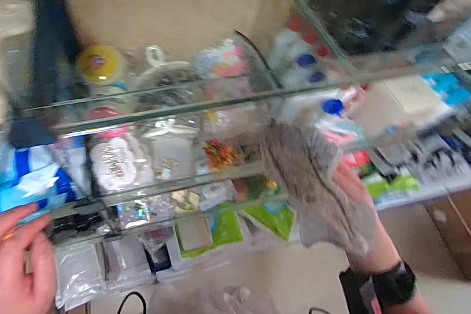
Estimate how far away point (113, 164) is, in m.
0.471
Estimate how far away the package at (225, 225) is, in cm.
85.8
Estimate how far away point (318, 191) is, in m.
0.300
